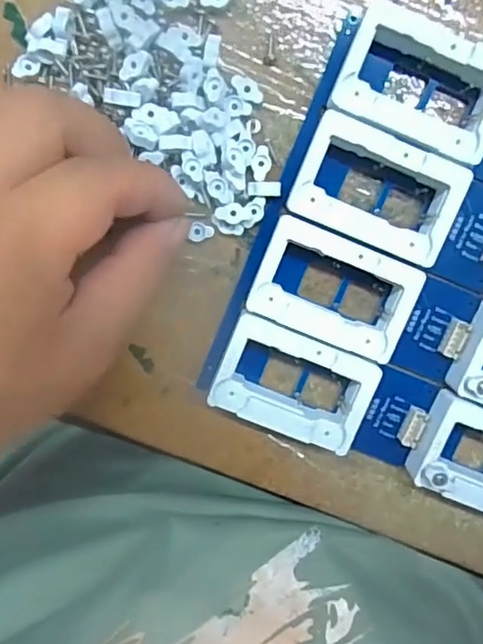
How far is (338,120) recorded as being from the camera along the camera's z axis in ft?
0.669

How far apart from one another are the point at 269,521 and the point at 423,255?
12.8 cm

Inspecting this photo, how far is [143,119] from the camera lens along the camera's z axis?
213 mm

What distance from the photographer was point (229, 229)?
0.225m

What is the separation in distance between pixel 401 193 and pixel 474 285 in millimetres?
49

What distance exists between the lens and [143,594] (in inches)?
8.69

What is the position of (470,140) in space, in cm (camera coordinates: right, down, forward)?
(8.6, -6.8, 20.5)

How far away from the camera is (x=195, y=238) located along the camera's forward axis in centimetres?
22.8

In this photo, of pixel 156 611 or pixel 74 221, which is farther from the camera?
pixel 156 611

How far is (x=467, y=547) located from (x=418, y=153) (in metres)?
0.175

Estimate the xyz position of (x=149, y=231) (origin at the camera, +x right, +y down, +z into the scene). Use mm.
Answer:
(-31, -31, 196)

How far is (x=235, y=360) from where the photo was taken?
22.2cm

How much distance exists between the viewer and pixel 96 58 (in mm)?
212

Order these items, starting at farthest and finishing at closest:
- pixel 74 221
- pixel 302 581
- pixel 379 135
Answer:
pixel 302 581 > pixel 379 135 > pixel 74 221

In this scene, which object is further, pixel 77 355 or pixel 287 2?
pixel 287 2

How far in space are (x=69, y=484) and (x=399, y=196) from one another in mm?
207

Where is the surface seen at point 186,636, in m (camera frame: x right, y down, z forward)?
(-0.021, 0.119, 0.220)

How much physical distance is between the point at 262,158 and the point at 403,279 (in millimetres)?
73

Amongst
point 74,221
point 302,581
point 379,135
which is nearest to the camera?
point 74,221

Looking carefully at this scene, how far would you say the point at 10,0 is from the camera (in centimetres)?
21.6

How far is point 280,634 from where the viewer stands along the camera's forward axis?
22.7cm

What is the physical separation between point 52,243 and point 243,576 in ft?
0.506

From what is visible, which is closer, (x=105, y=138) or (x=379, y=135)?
(x=105, y=138)
